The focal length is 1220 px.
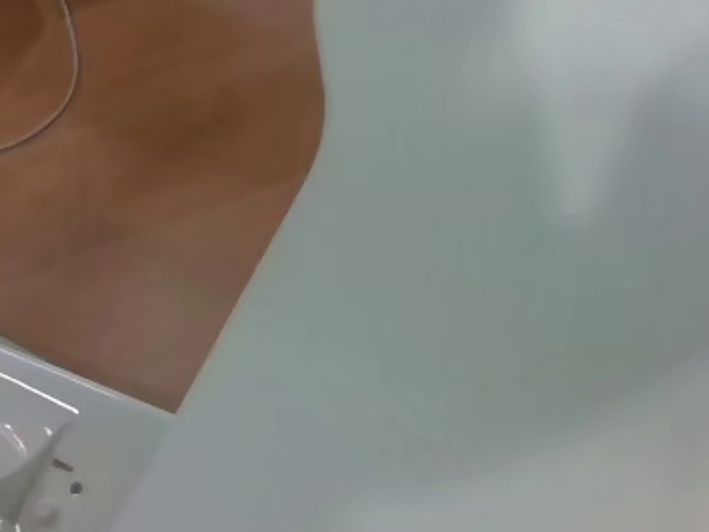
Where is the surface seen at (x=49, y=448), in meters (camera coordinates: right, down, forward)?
(-0.207, 0.124, 0.831)

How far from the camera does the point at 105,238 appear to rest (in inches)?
52.30

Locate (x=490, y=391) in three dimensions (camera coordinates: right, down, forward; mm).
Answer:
(30, 28, 265)

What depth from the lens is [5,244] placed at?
133.5 centimetres

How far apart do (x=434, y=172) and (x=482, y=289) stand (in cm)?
3.2

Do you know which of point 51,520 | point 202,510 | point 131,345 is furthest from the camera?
point 131,345

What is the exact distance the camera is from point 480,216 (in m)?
0.282

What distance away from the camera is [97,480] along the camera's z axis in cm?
82.6

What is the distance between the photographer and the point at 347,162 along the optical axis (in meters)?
0.290

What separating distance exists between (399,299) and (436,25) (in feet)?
0.241

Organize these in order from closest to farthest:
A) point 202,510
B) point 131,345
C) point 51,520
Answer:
point 202,510 → point 51,520 → point 131,345

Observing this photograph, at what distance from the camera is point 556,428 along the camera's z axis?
26.1 cm

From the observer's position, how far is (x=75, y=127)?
4.564 feet

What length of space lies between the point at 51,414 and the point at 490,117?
61.2 centimetres

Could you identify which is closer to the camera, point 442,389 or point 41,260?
point 442,389

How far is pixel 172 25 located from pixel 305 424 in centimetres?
123.1

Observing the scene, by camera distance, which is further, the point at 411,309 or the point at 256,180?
the point at 256,180

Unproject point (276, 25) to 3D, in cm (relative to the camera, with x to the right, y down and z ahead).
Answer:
(-8.9, -27.8, 142.7)

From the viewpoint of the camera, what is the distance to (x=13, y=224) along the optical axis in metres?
1.346

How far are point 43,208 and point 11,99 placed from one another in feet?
0.499

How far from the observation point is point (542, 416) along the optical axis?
0.859 ft

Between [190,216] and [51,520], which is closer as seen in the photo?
[51,520]

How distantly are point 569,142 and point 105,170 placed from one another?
1.127 metres
